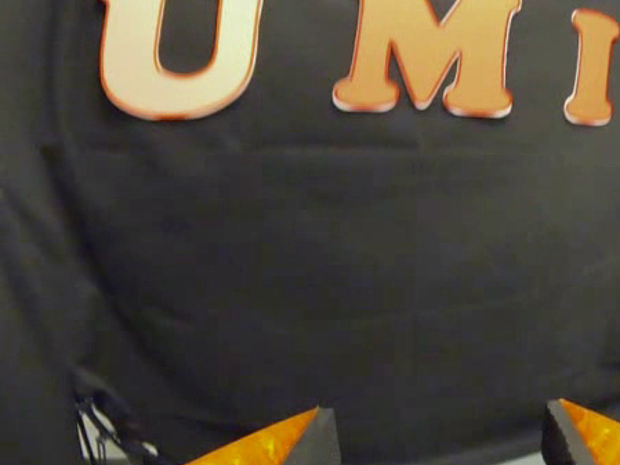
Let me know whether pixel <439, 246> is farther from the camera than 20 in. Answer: yes
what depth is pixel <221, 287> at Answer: approx. 32.7 in
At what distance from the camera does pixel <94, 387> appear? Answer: approx. 34.4 in
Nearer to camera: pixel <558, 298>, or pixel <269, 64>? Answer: pixel <269, 64>
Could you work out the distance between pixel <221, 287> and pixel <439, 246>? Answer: approx. 16.7 in
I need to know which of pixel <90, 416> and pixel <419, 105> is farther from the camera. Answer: pixel <90, 416>
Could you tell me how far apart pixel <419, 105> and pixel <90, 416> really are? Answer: approx. 40.7 in
